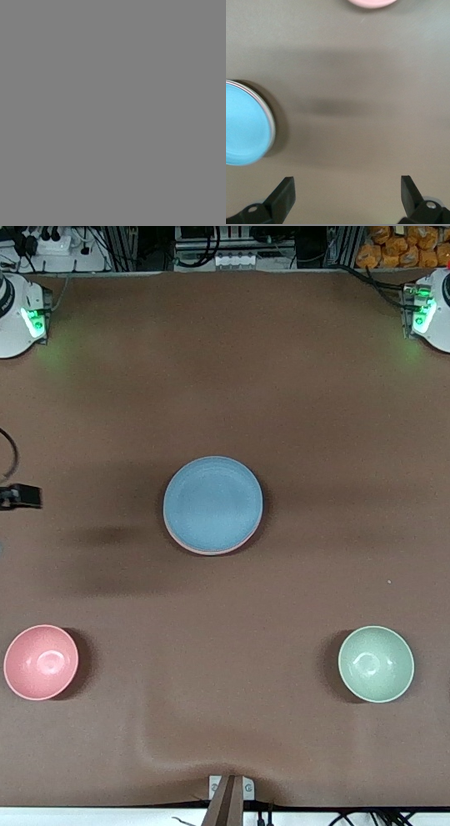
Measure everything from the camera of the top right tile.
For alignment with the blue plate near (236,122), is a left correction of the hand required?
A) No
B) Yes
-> B) Yes
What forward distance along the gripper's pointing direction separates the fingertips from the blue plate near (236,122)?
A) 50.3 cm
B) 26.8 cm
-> B) 26.8 cm
